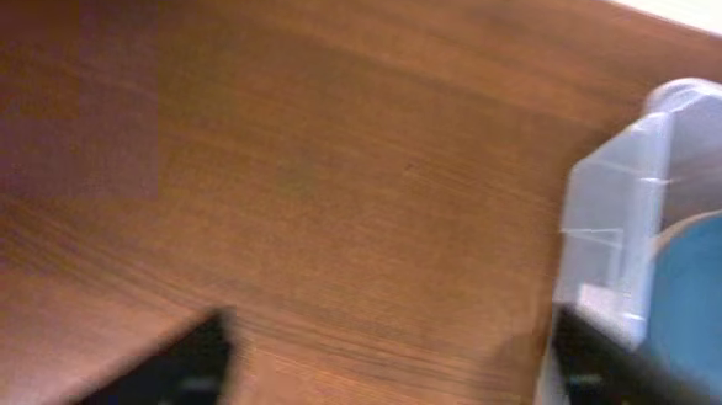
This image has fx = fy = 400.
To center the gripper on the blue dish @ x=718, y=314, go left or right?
In this image, the blue dish @ x=718, y=314 sits on the gripper's right.

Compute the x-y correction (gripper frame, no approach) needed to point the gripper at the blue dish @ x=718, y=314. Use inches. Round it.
The sideways and vertical offset from the gripper's axis to the blue dish @ x=718, y=314 is 11 inches right and 7 inches down.

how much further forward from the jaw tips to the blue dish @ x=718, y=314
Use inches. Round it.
The blue dish @ x=718, y=314 lies ahead of the gripper tips, along the gripper axis, by 7 inches.

